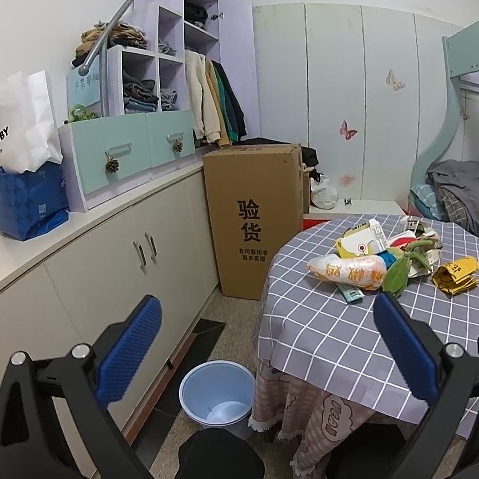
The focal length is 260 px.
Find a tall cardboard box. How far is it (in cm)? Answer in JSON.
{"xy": [253, 183], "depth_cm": 117.7}
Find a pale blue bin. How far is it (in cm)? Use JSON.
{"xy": [216, 394], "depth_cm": 79.1}
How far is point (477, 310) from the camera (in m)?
0.301
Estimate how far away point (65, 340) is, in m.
0.480
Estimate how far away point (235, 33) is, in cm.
143.4
